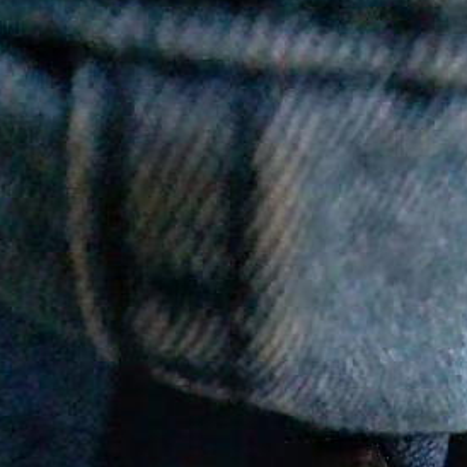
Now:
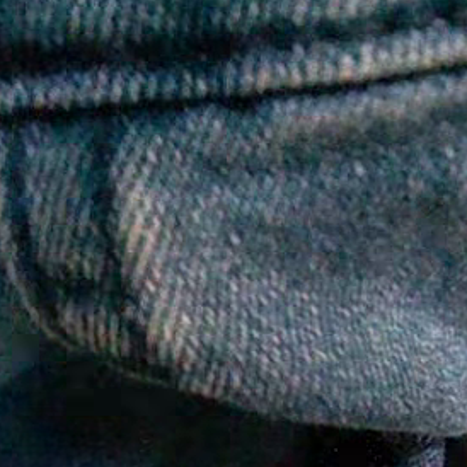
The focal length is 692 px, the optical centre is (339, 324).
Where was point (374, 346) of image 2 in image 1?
moved
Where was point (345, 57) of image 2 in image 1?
moved
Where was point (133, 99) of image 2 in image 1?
moved
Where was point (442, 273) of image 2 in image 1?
moved
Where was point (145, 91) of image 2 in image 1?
moved
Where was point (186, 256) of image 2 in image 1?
moved
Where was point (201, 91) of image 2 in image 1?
moved
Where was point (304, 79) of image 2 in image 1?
moved
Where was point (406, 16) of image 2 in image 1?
moved
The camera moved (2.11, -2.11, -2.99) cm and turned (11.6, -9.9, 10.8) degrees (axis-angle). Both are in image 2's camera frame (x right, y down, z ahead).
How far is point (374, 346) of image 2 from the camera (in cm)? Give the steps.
Same point in image 1: it moved, so can't triangulate
Estimated depth ≈ 6.0 cm
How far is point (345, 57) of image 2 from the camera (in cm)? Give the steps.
Same point in image 1: it moved, so can't triangulate
Estimated depth ≈ 5.4 cm
